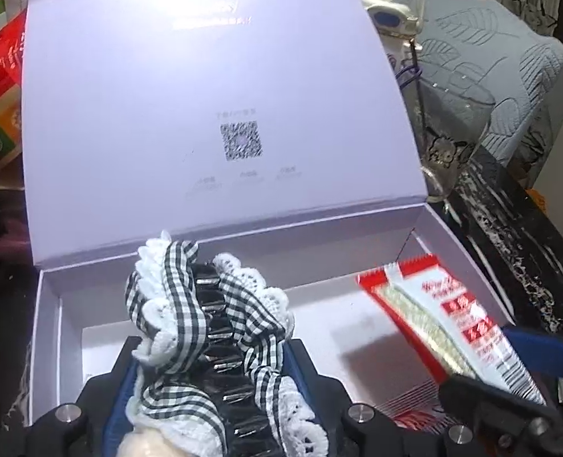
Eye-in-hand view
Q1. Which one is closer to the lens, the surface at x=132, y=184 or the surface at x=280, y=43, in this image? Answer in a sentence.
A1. Between the surface at x=132, y=184 and the surface at x=280, y=43, the lens is nearest to the surface at x=132, y=184.

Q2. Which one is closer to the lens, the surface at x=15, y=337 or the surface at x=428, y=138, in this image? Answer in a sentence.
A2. Between the surface at x=15, y=337 and the surface at x=428, y=138, the lens is nearest to the surface at x=15, y=337.

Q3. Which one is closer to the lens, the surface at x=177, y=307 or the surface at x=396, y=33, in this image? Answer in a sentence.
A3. Between the surface at x=177, y=307 and the surface at x=396, y=33, the lens is nearest to the surface at x=177, y=307.

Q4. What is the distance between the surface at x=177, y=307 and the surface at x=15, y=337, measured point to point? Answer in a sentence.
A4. distance from the surface at x=177, y=307 to the surface at x=15, y=337 is roughly 6.2 inches

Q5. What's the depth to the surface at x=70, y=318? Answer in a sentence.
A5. The surface at x=70, y=318 appears at a camera distance of 6.2 inches.

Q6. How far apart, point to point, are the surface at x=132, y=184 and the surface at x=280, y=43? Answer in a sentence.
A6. Measured point to point, the surface at x=132, y=184 and the surface at x=280, y=43 are 4.6 inches apart.

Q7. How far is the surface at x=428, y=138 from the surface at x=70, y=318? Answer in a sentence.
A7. Between the surface at x=428, y=138 and the surface at x=70, y=318, the distance is 10.9 inches.

